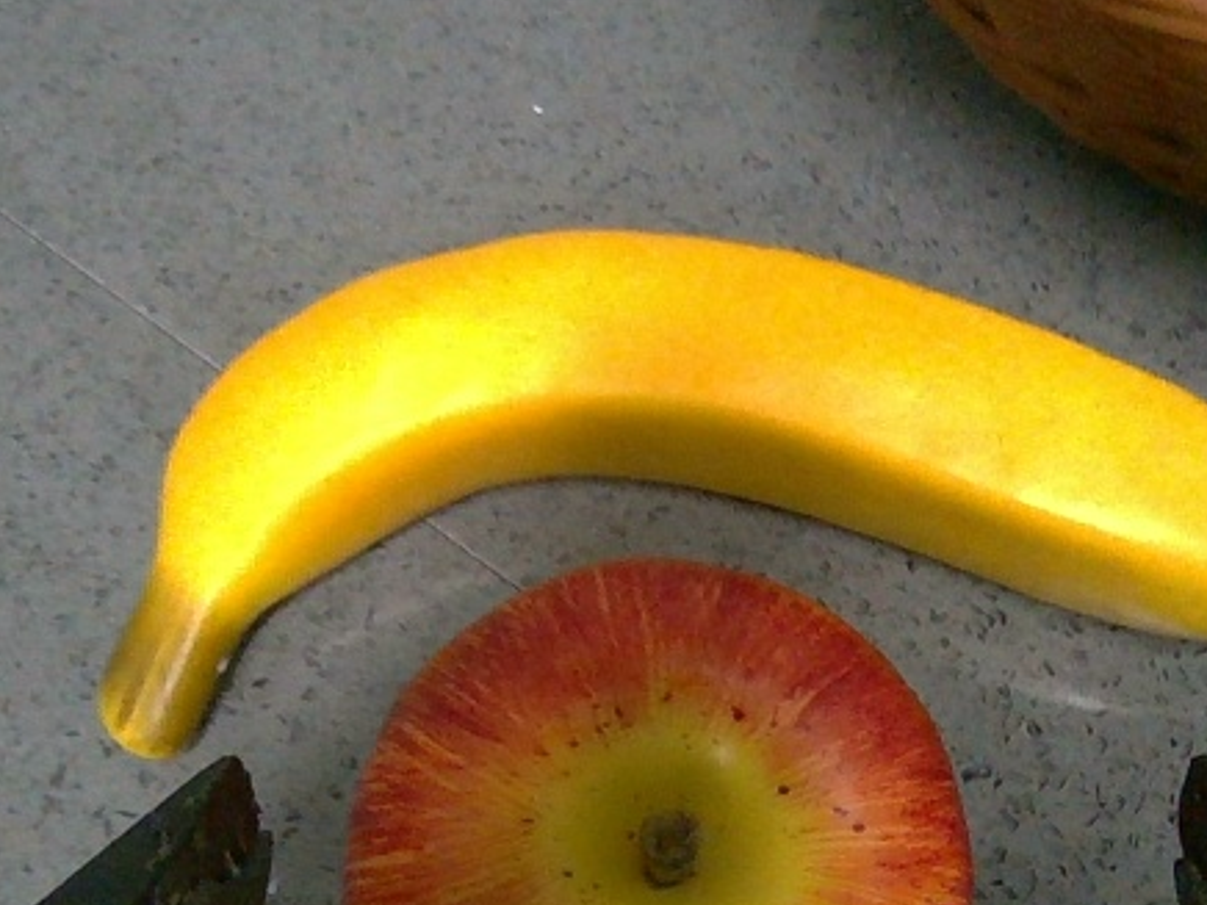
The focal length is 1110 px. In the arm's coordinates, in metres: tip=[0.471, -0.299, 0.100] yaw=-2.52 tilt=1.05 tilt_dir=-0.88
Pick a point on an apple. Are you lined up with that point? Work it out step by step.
Apple: pixel (660, 873)
Going straight down, the gripper lands at: (695, 802)
Error right in the image ≈ -0.003 m
Error up in the image ≈ -0.006 m
Image right, in the arm's axes = (cos(yaw), sin(yaw)) = (cos(-2.52), sin(-2.52)) = (-0.813, -0.582)
Image up, in the arm's axes = (-sin(yaw), cos(yaw)) = (0.582, -0.813)
Move = error right * image right + error up * image up = -0.003 * (-0.813, -0.582) + (-0.006) * (0.582, -0.813) = (-0.001, 0.007) m
Target = tip + move = (0.471, -0.299) + (-0.001, 0.007) = (0.470, -0.292) m
Distance to move = sqrt((-0.001)^2 + 0.007^2) = 0.007 m
Lined up (within 0.02 m)? 0.007 < 0.02, so yes
